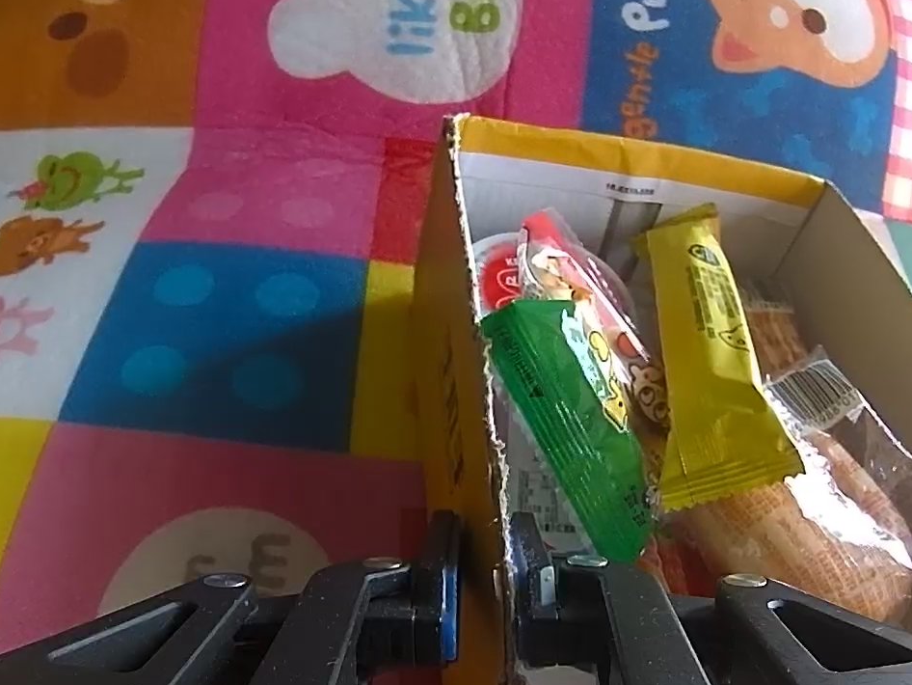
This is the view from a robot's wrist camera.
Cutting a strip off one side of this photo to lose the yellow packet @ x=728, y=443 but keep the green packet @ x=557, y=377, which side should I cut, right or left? right
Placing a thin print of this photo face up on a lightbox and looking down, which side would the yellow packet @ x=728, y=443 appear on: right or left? right
